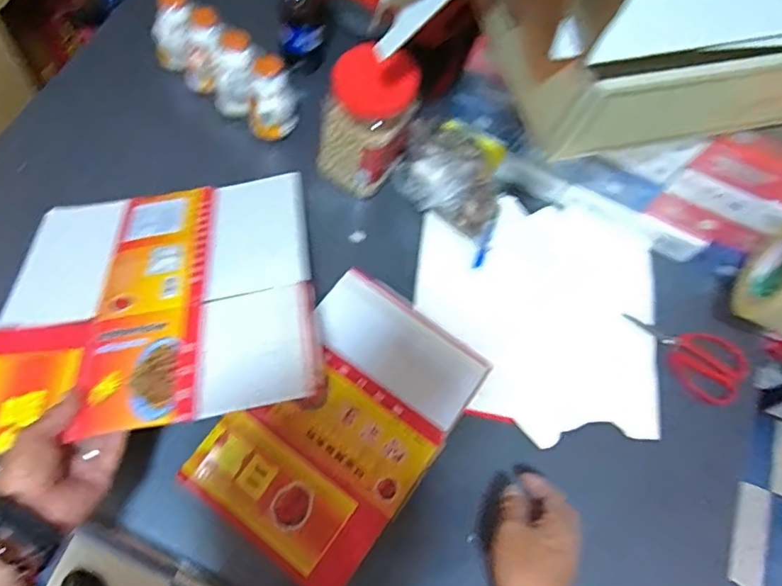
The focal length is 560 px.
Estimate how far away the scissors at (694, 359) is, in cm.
68.1
